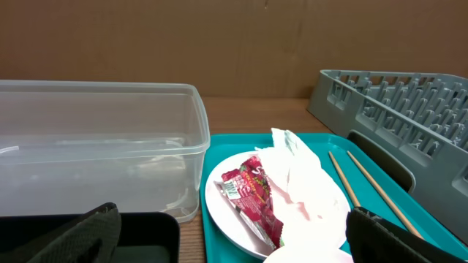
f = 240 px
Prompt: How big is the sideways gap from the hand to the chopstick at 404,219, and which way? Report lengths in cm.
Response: right: 22.7 centimetres

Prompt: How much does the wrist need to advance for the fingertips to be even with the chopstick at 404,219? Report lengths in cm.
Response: 16.1 centimetres

